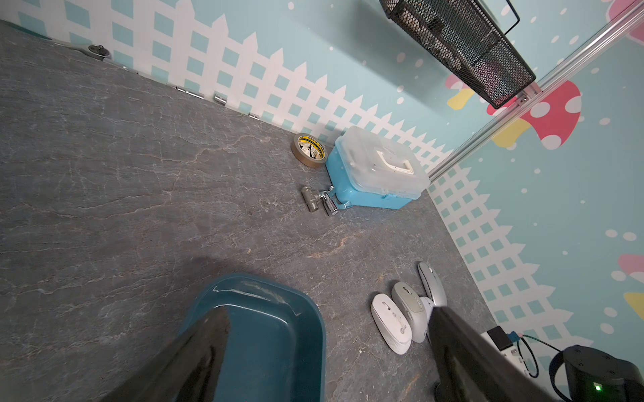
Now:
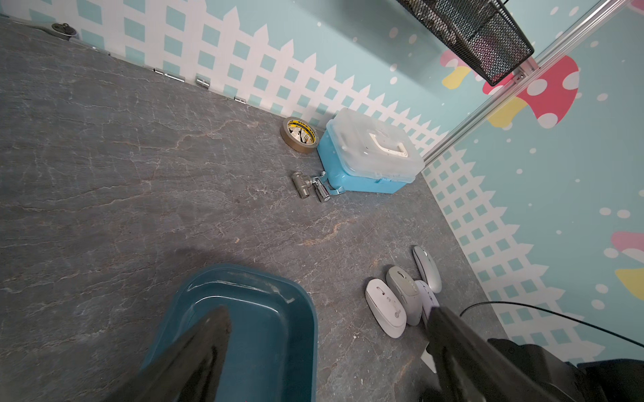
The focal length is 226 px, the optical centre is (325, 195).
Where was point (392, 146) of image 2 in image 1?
[398, 164]
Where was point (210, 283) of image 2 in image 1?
[223, 291]
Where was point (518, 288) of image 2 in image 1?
[524, 309]
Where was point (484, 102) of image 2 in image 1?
[488, 122]
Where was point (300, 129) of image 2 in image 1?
[310, 144]
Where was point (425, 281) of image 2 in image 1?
[430, 298]
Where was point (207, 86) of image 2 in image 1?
[224, 103]
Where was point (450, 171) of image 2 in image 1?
[455, 188]
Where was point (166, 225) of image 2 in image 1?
[184, 234]
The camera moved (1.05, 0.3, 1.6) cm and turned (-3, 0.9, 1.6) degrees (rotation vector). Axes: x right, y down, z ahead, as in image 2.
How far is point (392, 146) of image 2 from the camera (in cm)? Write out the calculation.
Same point in image 1: (398, 164)
Lens distortion: small
Without the rotation = (398, 164) rotated by (3, -0.9, -1.6) degrees = (394, 150)
Shift in y = 150 - 146 = 4 px, too small to triangulate
Estimated depth: about 55.5 cm
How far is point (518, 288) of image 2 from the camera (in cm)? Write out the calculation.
Same point in image 1: (524, 309)
Lens distortion: small
Without the rotation = (524, 309) rotated by (3, -0.9, -1.6) degrees = (516, 288)
Shift in x = 516 - 518 = -2 px, too small to triangulate
Estimated depth: about 66.6 cm
